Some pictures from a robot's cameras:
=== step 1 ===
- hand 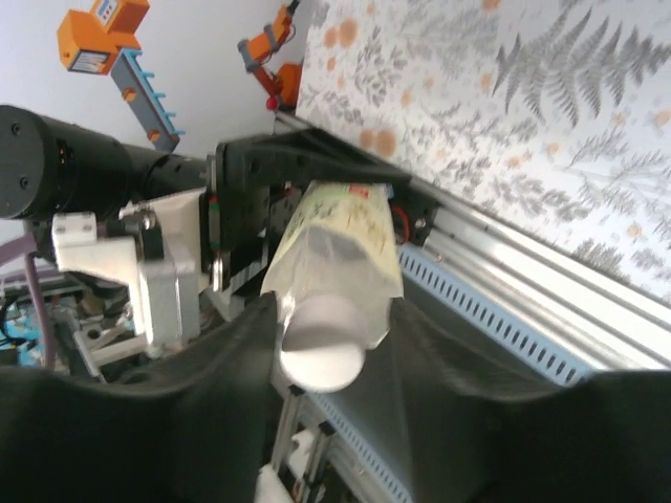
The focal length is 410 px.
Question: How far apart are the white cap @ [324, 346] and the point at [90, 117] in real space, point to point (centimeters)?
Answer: 64.1

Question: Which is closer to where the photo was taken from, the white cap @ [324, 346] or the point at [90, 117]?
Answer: white cap @ [324, 346]

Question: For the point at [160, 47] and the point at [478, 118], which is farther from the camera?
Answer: point at [160, 47]

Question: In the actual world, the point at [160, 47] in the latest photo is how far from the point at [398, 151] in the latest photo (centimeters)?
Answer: 39.6

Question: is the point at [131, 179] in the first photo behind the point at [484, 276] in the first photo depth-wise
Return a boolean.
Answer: false

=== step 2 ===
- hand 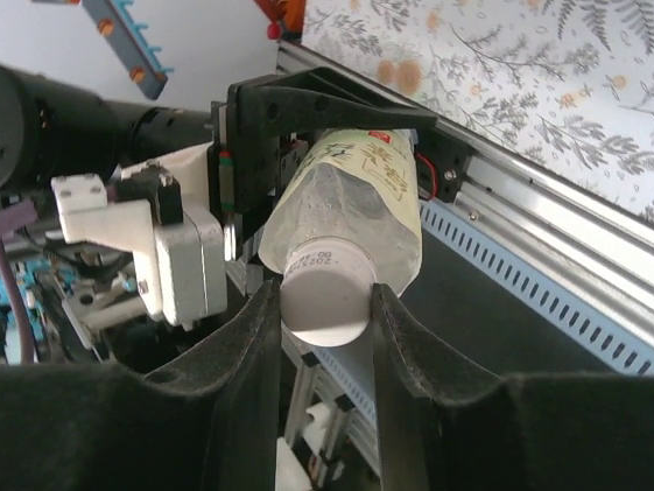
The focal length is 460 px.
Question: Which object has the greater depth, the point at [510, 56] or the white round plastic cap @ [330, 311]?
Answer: point at [510, 56]

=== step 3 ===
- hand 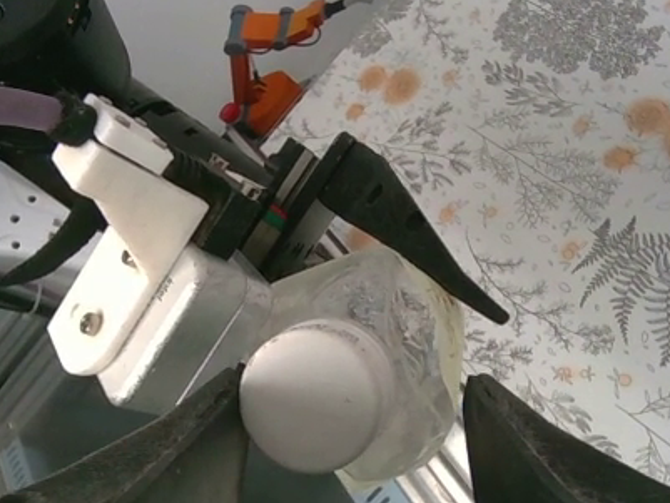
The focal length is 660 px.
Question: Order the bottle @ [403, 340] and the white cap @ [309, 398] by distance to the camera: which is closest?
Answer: white cap

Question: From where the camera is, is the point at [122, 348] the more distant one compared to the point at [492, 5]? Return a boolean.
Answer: false

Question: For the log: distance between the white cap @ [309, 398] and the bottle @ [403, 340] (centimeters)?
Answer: 4.3

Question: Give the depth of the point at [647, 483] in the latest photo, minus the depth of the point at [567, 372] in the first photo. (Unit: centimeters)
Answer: -34.9

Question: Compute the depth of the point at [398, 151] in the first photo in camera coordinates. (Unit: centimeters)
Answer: 56.6

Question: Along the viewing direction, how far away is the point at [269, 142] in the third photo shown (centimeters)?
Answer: 74.7

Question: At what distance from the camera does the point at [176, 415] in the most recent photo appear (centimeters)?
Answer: 11.1

